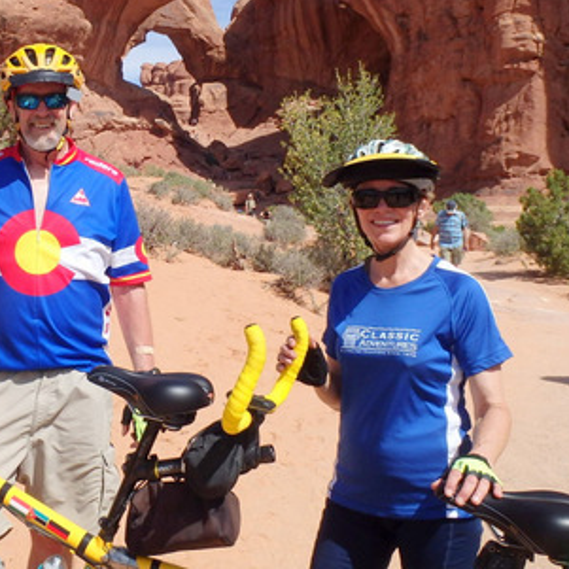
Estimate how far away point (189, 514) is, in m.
1.904
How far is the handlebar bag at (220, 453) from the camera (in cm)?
178.2
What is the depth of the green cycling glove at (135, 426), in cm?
224.4
